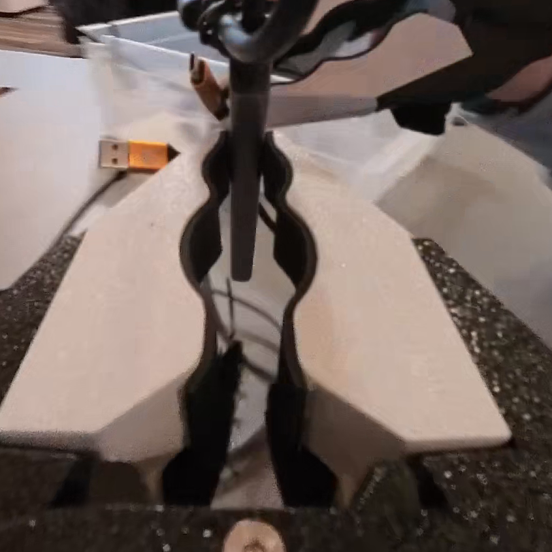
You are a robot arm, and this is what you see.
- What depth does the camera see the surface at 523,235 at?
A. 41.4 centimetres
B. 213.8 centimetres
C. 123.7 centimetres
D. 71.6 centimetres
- A
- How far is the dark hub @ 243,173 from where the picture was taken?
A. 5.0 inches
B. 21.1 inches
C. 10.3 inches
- A
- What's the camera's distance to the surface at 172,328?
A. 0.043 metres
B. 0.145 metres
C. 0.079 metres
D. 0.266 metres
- C
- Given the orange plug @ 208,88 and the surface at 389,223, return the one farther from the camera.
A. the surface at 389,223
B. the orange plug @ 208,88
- B
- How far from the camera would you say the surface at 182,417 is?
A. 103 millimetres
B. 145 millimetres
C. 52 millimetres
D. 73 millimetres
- D
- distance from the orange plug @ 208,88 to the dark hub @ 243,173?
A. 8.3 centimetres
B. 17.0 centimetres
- A
